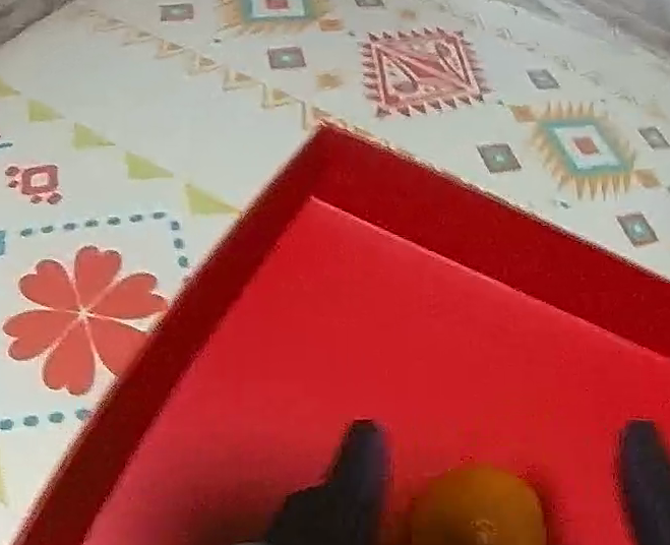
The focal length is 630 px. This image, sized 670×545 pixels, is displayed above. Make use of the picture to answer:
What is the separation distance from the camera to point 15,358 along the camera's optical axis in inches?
6.79

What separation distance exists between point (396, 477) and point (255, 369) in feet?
0.17

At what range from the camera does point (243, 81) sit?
272mm

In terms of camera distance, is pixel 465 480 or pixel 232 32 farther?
pixel 232 32

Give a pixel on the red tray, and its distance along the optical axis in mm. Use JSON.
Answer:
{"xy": [571, 236], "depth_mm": 191}

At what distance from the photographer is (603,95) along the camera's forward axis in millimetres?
327

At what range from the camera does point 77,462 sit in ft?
0.42

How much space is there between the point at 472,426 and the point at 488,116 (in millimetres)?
167

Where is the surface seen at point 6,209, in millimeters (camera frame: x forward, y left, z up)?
(206, 123, 22)

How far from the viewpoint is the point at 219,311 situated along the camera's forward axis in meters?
0.18

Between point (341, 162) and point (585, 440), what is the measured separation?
0.401ft

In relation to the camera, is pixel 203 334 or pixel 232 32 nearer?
pixel 203 334

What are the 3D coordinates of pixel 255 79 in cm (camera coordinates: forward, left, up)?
(27.4, 3.9, 8.6)

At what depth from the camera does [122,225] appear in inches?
8.30

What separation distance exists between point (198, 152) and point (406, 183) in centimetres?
8.7

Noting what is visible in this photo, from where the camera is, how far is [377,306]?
202 millimetres

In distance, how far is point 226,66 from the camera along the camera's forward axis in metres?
0.28

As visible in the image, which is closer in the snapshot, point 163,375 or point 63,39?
point 163,375

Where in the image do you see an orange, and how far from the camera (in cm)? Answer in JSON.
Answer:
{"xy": [477, 531], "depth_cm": 12.4}
